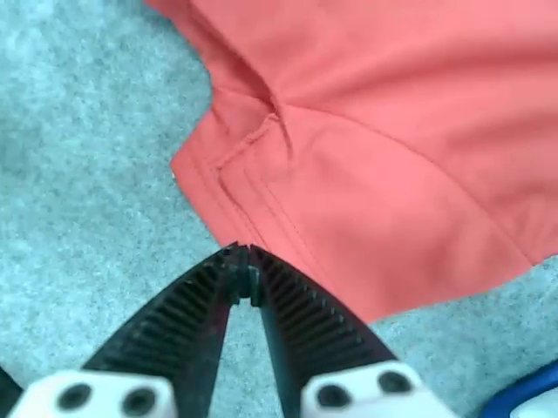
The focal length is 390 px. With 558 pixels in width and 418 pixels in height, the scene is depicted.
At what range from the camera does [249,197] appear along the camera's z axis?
18.4 cm

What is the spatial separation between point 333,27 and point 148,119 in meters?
0.086

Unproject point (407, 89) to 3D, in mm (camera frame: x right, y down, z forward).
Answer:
(56, -48, 168)

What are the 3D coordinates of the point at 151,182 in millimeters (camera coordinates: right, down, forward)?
(-56, -10, 181)

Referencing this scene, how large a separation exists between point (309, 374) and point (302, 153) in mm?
111

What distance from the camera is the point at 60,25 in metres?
0.157

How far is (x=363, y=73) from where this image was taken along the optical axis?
166 mm

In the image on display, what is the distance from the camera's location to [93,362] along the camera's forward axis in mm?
81

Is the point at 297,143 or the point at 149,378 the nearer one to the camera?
the point at 149,378

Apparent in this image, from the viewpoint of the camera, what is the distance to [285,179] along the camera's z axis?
181 millimetres

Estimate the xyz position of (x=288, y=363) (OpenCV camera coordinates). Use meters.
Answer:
(0.003, 0.035, 0.086)

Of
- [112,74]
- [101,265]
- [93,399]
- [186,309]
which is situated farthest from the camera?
[101,265]

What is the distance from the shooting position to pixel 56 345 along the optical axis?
0.212 meters

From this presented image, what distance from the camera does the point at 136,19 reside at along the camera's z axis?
0.157 m

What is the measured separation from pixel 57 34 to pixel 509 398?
0.288m

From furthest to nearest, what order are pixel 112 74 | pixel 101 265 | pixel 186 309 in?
pixel 101 265
pixel 112 74
pixel 186 309

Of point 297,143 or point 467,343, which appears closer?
point 297,143

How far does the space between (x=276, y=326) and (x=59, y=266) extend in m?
0.144

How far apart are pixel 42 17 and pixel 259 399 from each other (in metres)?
0.216

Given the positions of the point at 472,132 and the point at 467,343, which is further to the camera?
the point at 467,343

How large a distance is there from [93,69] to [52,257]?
0.305 ft

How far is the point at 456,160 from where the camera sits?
179 mm

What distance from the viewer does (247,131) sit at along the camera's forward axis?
0.173 m
